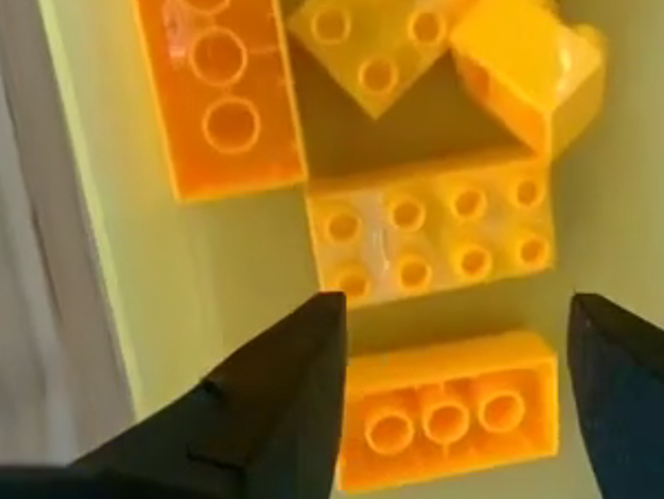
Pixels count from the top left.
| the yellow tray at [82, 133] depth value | 19.6 cm. |
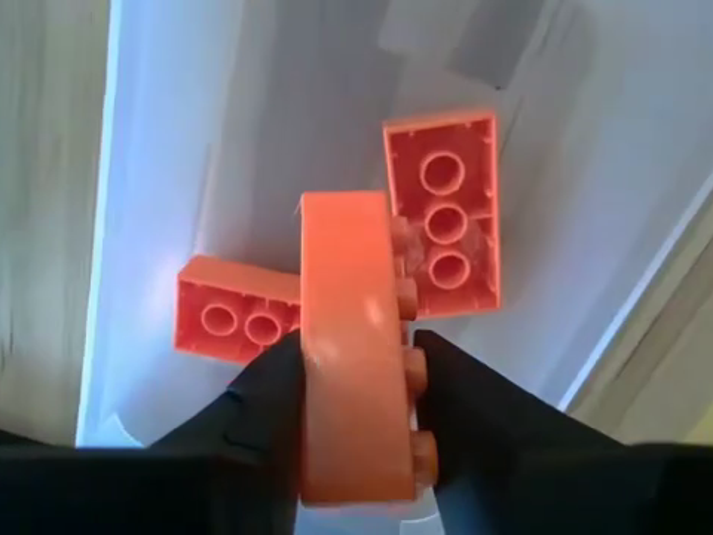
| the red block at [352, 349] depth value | 8.9 cm. |
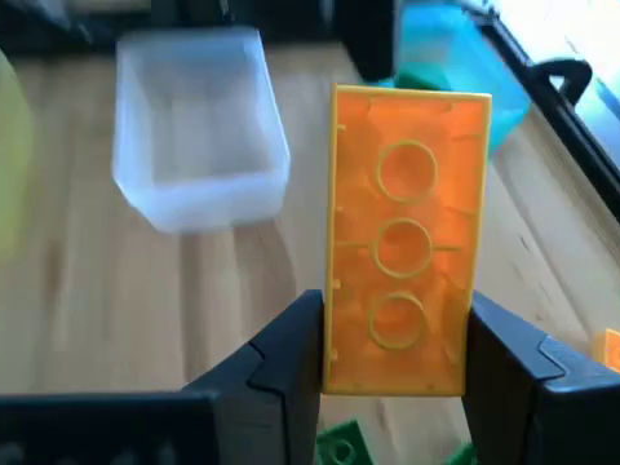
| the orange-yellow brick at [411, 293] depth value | 8.7 cm. |
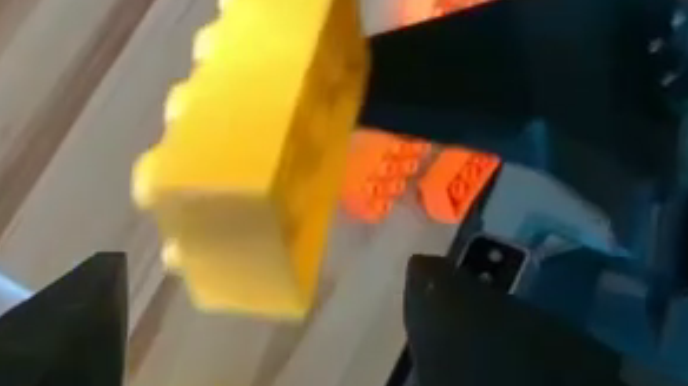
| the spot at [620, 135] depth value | 16.6 cm. |
